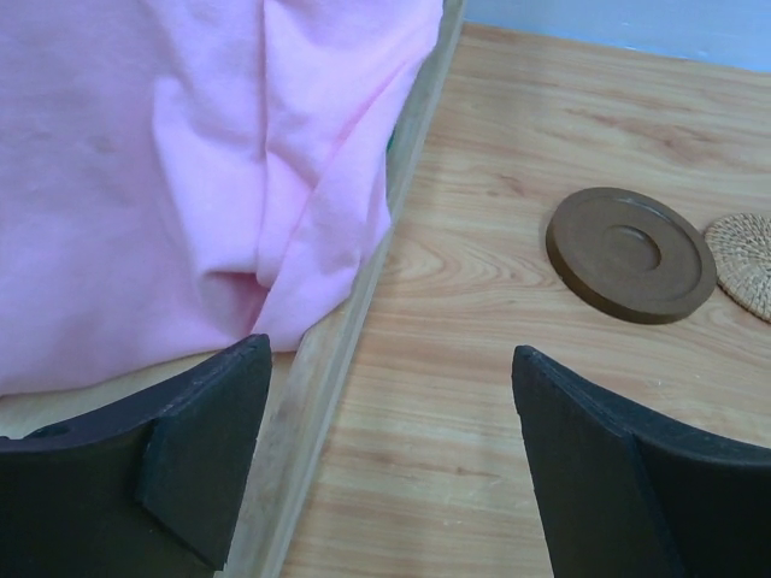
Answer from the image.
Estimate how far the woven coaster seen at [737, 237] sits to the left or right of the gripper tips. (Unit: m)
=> 0.24 right
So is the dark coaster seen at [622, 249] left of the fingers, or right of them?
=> right
